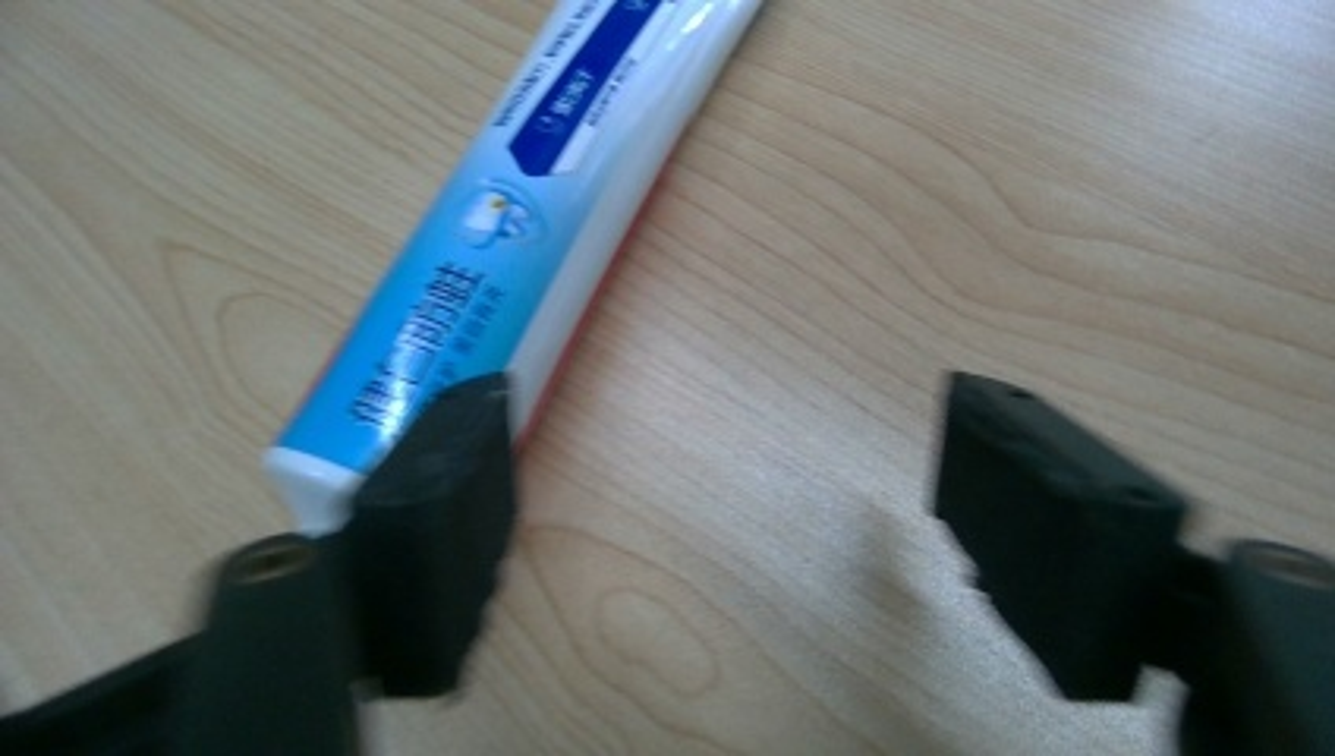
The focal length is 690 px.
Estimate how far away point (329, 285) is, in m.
0.168
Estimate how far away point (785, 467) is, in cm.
13.7
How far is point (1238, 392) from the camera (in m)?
0.134
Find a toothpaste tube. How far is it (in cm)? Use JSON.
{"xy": [480, 300], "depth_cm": 12.0}
